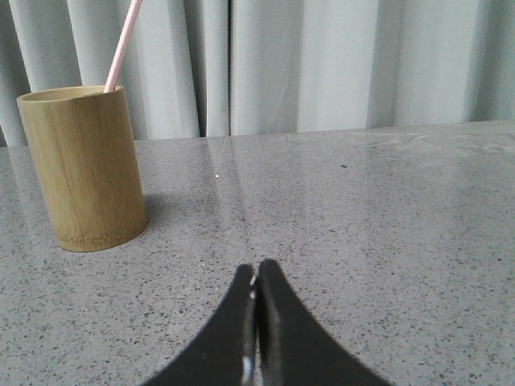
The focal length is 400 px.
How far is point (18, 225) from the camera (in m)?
0.39
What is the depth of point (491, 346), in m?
0.22
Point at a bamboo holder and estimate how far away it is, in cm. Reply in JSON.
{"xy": [77, 126], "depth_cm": 29.7}
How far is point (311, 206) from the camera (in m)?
0.40
